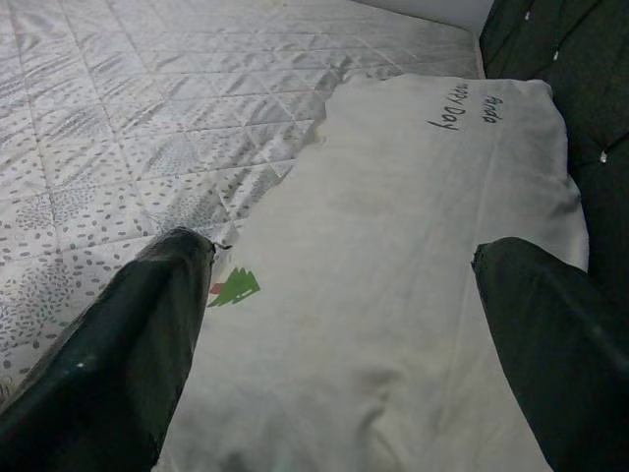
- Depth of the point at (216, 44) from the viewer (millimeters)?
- About 891 mm.
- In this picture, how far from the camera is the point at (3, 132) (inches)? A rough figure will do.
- 22 in or so.
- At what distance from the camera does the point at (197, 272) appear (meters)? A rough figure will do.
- Maybe 0.09 m.
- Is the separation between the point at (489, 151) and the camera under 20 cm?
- No
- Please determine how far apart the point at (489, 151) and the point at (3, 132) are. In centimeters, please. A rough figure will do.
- About 64 cm apart.
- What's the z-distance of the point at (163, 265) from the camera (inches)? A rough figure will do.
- Maybe 3 in.
